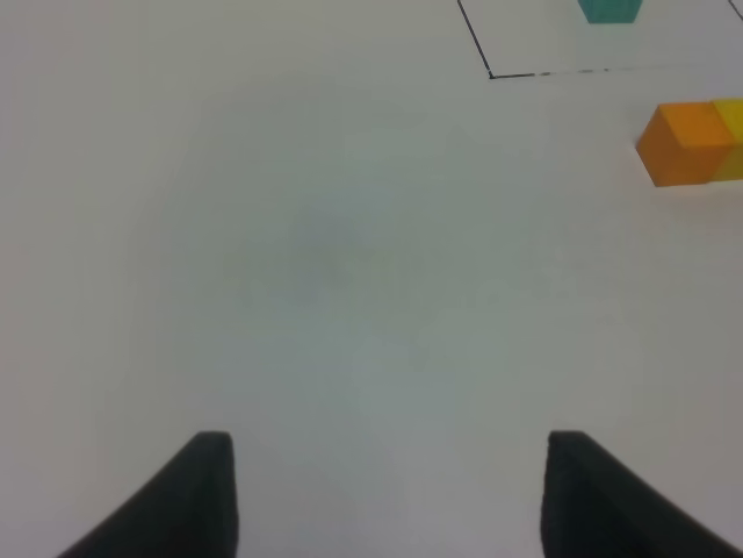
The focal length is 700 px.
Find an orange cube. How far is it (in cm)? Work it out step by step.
Position in the image: (687, 142)
Edge pixels: (684, 104), (688, 184)
Size in pixels = sqrt((688 - 684)^2 + (184 - 104)^2) = 80 px
Real size ≈ 5.3 cm
Distance from the camera = focal length * real size / size in pixels = 700 * 5.3 / 80 = 46.4 cm
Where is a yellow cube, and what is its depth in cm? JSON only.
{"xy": [728, 107], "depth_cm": 46.5}
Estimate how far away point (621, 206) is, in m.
0.465
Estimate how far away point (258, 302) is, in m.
0.408
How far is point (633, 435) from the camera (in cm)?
37.5
